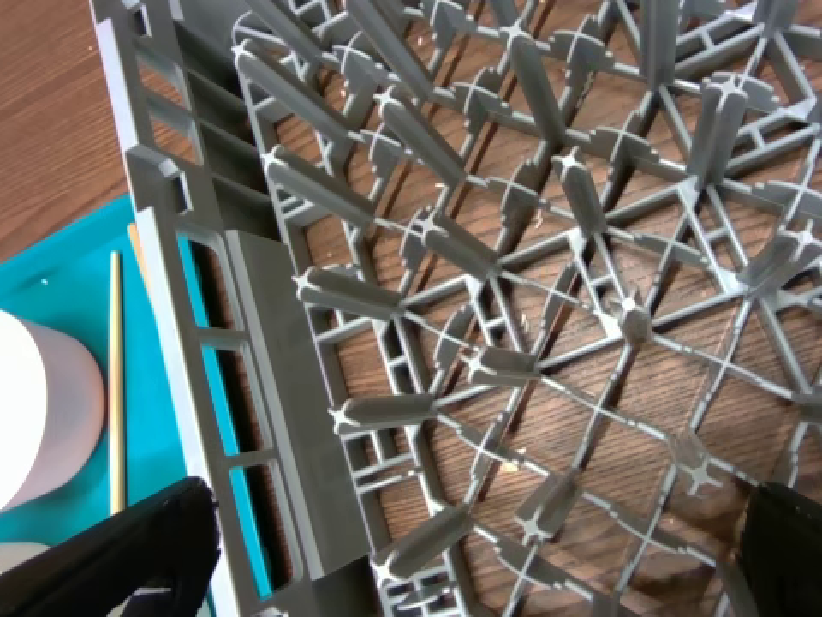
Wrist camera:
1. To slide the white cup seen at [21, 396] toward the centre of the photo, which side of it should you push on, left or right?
Left.
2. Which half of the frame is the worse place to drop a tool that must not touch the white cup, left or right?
Left.
